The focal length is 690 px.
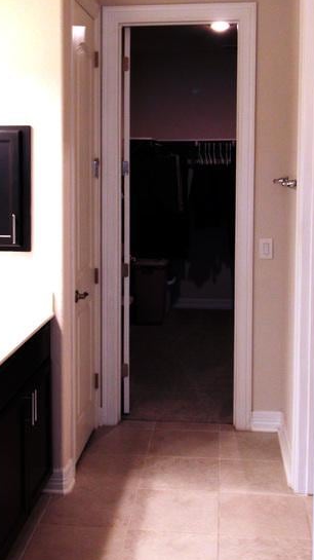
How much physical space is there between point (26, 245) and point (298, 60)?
1526 millimetres

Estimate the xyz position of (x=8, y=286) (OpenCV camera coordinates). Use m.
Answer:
(-0.65, 0.02, 3.04)

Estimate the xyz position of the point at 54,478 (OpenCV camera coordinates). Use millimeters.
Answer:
(-459, 882, 3202)

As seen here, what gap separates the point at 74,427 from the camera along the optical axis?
132 inches

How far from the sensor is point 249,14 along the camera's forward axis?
11.7 ft

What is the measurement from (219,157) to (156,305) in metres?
1.57

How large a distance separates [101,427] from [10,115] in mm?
1896

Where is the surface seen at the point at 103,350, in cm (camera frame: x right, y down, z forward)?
(-30, 39, 391)

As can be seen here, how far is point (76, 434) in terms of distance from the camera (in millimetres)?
3424

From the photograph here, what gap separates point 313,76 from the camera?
290cm

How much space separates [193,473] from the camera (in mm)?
3465

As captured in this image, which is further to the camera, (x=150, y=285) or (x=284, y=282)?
(x=150, y=285)

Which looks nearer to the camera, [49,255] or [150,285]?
[49,255]

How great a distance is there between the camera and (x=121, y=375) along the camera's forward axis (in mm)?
4035

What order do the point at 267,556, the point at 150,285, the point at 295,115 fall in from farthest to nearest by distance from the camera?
the point at 150,285 > the point at 295,115 > the point at 267,556

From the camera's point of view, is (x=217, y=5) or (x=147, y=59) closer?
(x=217, y=5)

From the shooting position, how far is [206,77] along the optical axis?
6737 millimetres

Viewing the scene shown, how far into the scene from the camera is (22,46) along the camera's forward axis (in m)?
2.88

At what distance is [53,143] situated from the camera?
9.59 feet

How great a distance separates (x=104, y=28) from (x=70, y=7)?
2.37 ft

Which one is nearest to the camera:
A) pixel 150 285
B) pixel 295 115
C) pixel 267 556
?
pixel 267 556

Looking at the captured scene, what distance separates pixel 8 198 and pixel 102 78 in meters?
1.10

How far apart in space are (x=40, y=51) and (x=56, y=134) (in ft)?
1.16
